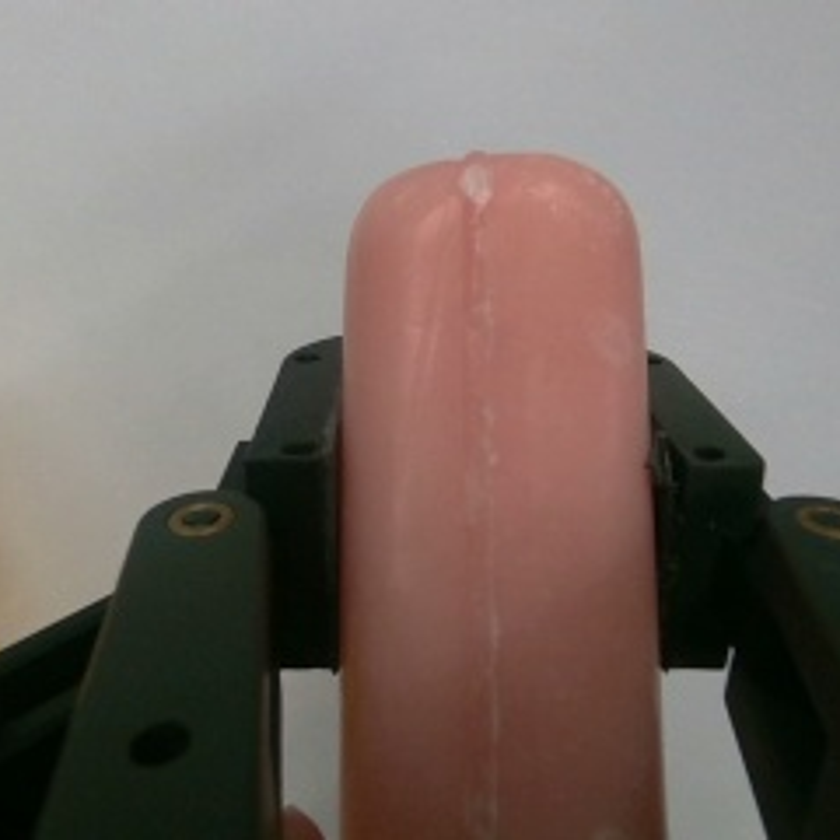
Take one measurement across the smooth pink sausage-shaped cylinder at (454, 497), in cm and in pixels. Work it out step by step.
Real size ≈ 3.2 cm
Edge pixels: (345, 498), (649, 496)
Size in the image = √((649 − 345)² + (498 − 496)²) = 304 px
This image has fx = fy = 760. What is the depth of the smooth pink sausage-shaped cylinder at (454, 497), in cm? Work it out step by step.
Distance from the camera = focal length × real size ÷ size in the image = 760 × 3.2 ÷ 304 = 8.0 cm
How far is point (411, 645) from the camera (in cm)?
7.4
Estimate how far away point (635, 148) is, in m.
0.23
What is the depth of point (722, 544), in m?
0.08
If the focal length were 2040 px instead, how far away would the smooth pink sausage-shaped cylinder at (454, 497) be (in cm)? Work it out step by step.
Distance from the camera = focal length × real size ÷ size in the image = 2040 × 3.2 ÷ 304 = 21.5 cm
